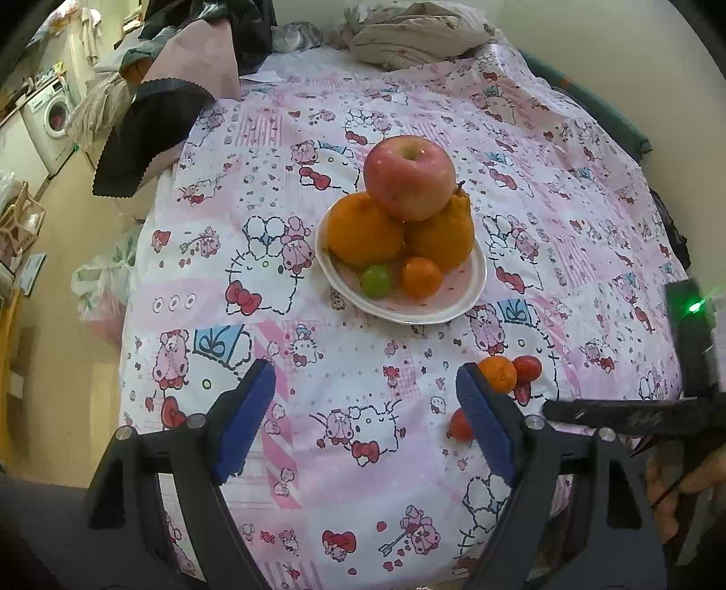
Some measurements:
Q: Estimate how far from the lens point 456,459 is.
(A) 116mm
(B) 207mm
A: (B)
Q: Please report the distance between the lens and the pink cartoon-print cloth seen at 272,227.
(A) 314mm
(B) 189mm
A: (A)
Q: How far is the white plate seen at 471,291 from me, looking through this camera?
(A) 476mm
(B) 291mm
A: (B)
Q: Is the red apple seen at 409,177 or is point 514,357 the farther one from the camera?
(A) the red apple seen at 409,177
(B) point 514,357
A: (B)
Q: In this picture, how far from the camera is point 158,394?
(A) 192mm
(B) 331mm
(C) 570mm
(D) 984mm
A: (A)
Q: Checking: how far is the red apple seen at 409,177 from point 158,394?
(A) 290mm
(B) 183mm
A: (A)
